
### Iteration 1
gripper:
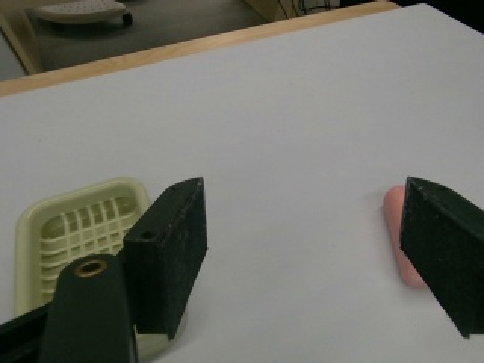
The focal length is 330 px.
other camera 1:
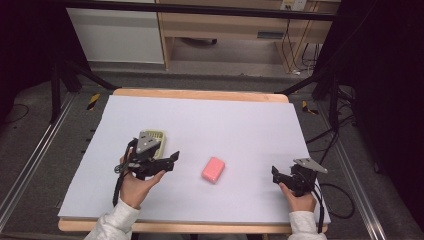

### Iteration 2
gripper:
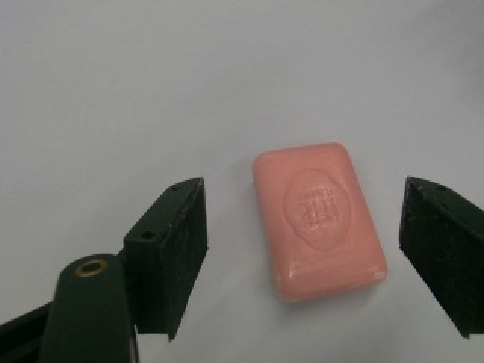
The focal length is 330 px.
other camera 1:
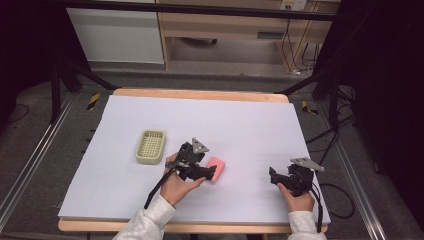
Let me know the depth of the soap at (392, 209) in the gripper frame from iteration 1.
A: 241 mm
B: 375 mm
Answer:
A
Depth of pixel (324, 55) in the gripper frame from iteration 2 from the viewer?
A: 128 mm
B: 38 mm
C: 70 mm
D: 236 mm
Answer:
D
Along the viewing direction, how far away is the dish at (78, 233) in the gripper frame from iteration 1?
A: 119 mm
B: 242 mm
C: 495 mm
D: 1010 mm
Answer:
B
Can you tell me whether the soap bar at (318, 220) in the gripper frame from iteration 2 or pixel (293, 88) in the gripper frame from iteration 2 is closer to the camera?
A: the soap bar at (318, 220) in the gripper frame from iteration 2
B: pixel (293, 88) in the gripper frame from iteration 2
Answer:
A
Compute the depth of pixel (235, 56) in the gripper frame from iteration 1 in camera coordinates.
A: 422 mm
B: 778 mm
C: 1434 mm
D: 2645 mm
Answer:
A
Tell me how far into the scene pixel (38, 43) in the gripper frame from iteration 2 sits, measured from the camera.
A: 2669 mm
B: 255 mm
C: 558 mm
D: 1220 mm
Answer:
B
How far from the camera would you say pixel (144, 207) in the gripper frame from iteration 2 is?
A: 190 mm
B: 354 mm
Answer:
A
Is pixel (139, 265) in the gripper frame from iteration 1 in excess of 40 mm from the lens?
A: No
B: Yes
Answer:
B
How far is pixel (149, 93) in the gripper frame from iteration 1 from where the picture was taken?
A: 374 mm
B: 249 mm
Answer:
A
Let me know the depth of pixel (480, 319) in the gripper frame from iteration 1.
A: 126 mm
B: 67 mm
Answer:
B
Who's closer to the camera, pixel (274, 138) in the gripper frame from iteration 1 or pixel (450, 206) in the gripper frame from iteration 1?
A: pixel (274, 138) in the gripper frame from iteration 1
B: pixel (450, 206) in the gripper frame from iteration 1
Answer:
B
